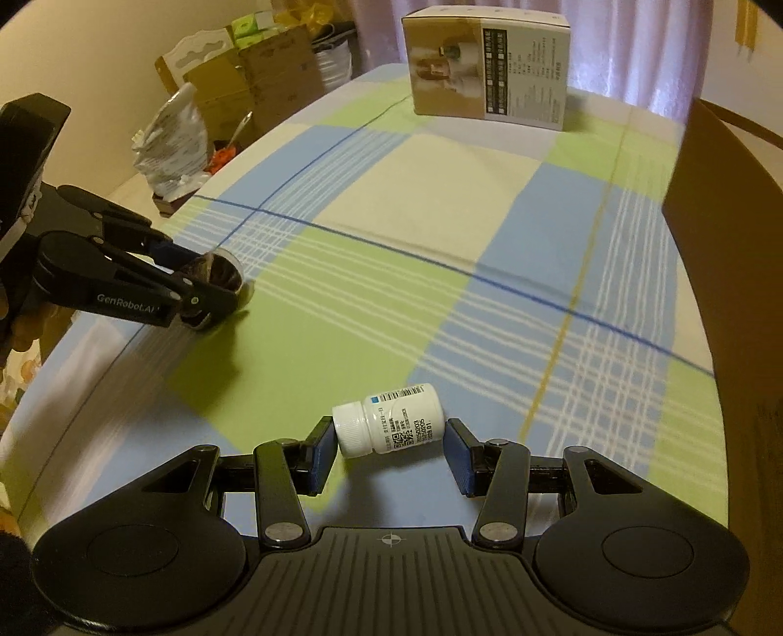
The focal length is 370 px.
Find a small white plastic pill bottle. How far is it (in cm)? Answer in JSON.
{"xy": [391, 426], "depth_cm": 14.3}
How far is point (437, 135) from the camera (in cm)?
35.5
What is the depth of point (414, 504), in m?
0.164
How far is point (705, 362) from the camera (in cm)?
17.3
